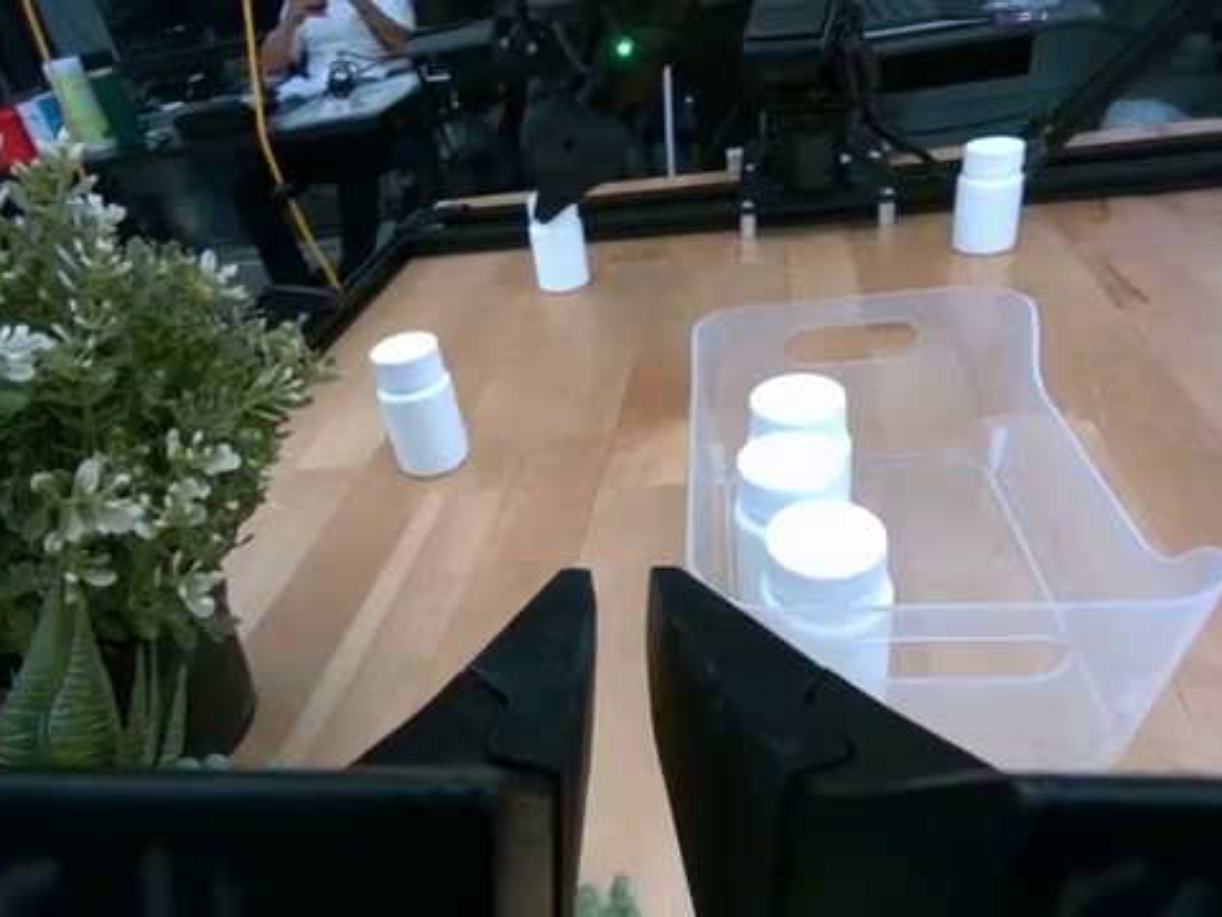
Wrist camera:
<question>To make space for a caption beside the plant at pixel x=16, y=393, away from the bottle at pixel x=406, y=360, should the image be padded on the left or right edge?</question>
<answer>Left.</answer>
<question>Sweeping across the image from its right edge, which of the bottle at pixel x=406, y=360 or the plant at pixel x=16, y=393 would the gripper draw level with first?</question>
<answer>The bottle.</answer>
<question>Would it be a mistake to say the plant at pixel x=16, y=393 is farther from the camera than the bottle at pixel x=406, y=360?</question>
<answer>Yes.</answer>
